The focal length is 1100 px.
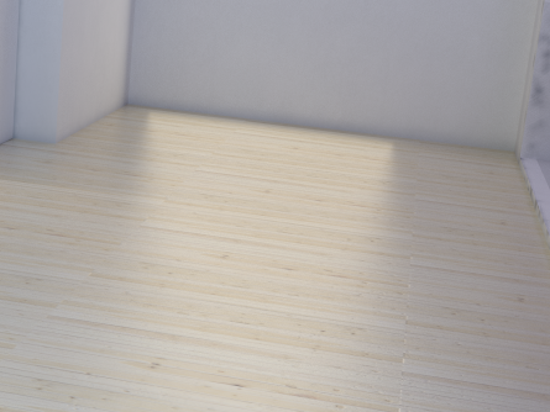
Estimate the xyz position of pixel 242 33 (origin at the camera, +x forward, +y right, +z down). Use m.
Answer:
(5.66, -0.17, -0.89)

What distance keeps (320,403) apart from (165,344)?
17.5 inches

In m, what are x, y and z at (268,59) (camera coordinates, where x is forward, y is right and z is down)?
(5.68, -0.03, -0.76)

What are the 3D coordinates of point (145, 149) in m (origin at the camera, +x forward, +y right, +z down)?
(4.77, -0.57, -0.25)

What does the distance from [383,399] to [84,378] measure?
0.68 meters

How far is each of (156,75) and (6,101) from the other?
1317 mm

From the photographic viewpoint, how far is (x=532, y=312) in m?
3.21

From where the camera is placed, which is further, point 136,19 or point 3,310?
point 136,19

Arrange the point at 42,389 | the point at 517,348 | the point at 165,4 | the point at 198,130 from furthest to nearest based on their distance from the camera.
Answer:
the point at 165,4 > the point at 198,130 > the point at 517,348 > the point at 42,389

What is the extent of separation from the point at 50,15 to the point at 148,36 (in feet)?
3.92

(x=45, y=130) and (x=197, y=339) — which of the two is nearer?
(x=197, y=339)

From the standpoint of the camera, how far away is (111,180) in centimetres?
418

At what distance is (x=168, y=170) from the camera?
14.6ft

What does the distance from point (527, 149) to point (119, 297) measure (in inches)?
113

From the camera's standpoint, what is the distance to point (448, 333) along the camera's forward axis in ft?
9.72

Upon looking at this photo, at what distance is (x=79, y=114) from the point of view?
16.4 feet

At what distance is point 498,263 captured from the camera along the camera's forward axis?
144 inches

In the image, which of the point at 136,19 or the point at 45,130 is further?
the point at 136,19

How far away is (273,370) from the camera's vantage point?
259 centimetres

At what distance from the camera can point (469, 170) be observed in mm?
5038

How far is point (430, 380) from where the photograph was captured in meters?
2.64

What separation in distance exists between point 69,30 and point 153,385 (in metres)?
2.61

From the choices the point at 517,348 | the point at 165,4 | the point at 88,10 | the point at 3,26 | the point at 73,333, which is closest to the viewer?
the point at 73,333
